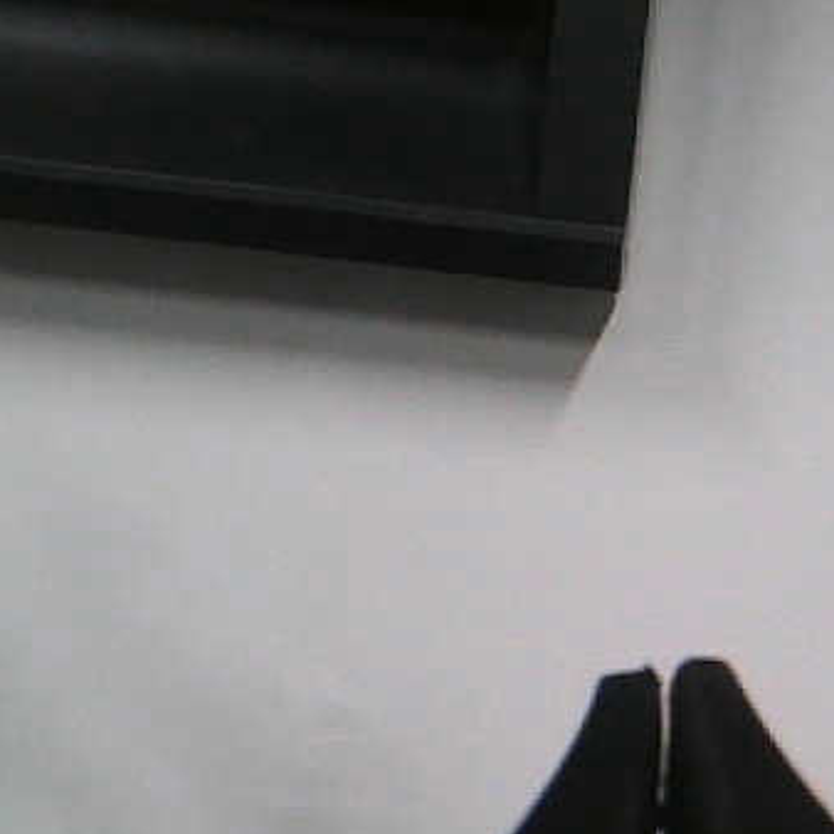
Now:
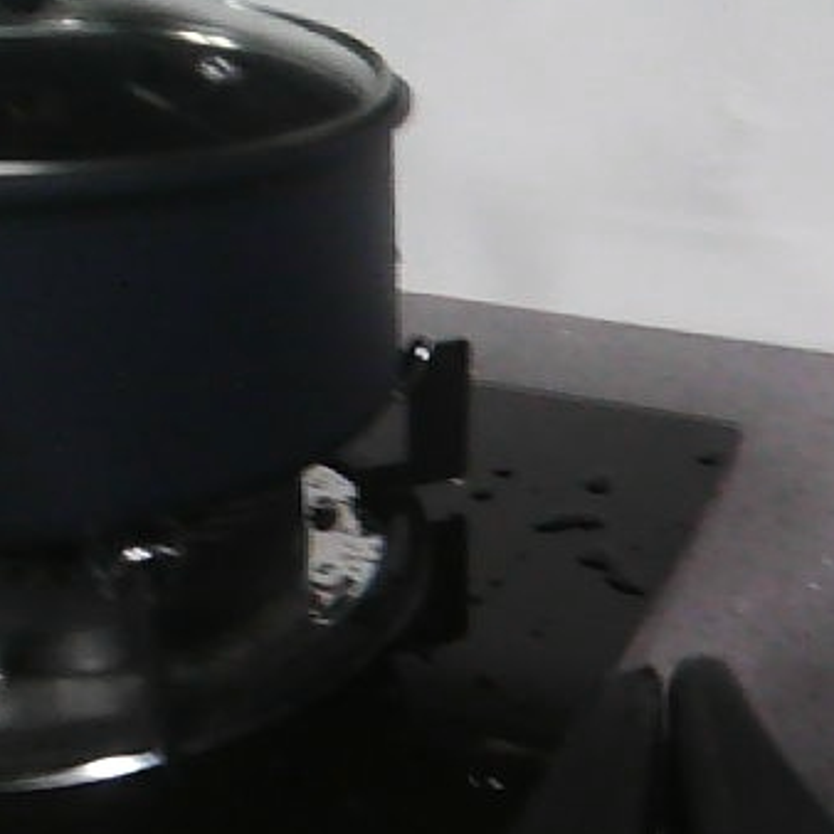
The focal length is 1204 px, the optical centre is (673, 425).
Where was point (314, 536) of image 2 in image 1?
out of view
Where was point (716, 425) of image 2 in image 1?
out of view
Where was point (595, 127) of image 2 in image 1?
[199, 713]
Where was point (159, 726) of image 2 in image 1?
out of view
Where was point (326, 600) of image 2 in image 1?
out of view
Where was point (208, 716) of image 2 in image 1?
out of view
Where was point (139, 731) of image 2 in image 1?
out of view
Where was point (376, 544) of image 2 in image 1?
out of view
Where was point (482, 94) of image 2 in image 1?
[81, 684]
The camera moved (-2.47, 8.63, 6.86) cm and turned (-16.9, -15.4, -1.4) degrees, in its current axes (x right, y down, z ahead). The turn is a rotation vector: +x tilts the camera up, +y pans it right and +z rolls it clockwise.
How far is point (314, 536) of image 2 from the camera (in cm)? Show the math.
Same point in image 1: out of view, so can't triangulate
Depth ≈ 36.3 cm
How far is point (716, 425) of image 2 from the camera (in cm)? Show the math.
Same point in image 1: out of view, so can't triangulate
Depth ≈ 46.1 cm
